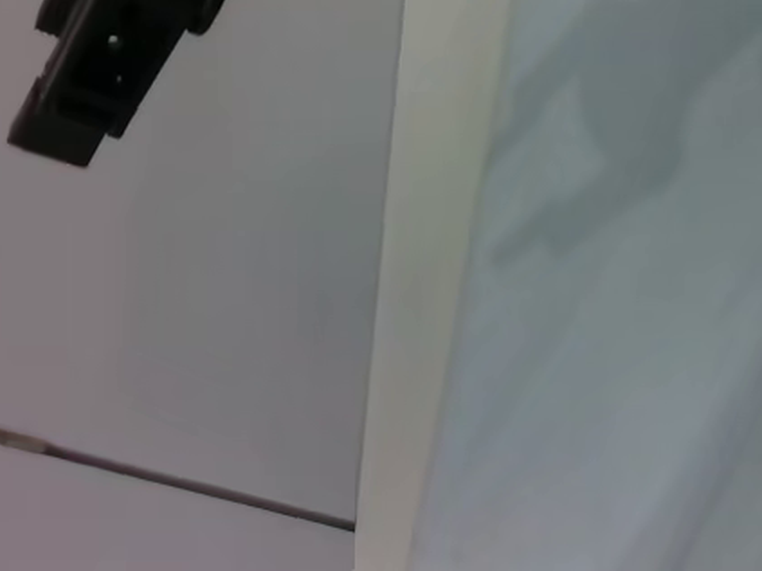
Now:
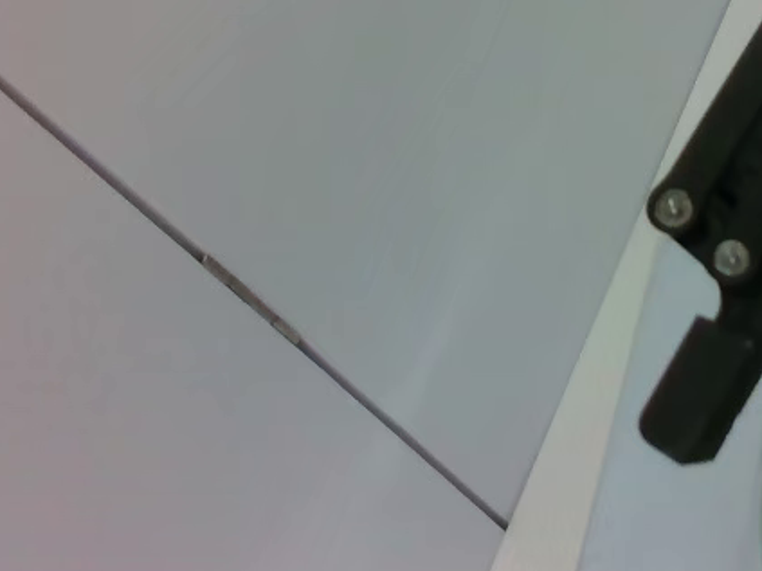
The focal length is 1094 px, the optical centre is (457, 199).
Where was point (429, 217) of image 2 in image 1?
[154, 250]
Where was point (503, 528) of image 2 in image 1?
[351, 530]
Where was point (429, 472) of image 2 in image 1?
[251, 512]
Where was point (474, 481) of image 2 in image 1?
[305, 498]
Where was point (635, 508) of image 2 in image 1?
[461, 468]
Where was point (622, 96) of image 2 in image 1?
[330, 39]
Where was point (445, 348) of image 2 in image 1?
[224, 378]
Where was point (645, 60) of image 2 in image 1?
out of view
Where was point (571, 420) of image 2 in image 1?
[385, 393]
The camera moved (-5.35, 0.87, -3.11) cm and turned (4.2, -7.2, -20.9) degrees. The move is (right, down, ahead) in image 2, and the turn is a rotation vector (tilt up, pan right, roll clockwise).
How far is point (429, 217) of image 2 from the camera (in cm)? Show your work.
Same point in image 1: (154, 250)
Lens distortion: small
Corrected for the turn = (154, 250) rotated by (-4.2, 7.2, 20.9) degrees = (282, 242)
Disparity in x = 282 - 429 = -147 px
Pixels from centre = 282 - 457 = -175 px
Depth = (focal length × move right - pixels from centre × move ahead) / disparity = (1094 × (-5.35) - (-175) × (-3.11)) / (-147) = (-5852.9 - 544.25) / (-147) = -6397.15 / (-147) = 43.5 cm
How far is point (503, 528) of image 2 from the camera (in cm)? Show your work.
Same point in image 1: (351, 530)
Lens distortion: small
Corrected for the turn = (351, 530) rotated by (-4.2, 7.2, 20.9) degrees = (358, 578)
Disparity in x = 358 - 503 = -145 px
Pixels from centre = 358 - 457 = -99 px
Depth = (focal length × move right - pixels from centre × move ahead) / disparity = (1094 × (-5.35) - (-99) × (-3.11)) / (-145) = (-5852.9 - 307.89) / (-145) = -6160.79 / (-145) = 42.5 cm
